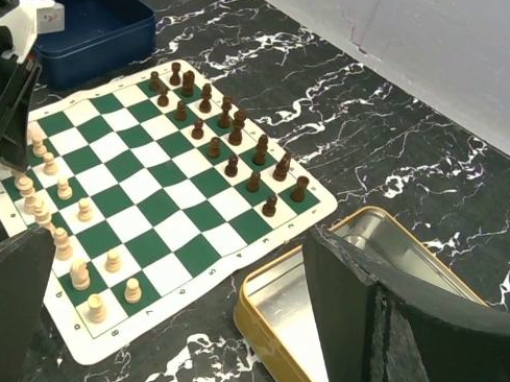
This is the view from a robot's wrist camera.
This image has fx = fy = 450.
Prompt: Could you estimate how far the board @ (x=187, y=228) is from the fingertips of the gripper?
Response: about 34.4 centimetres

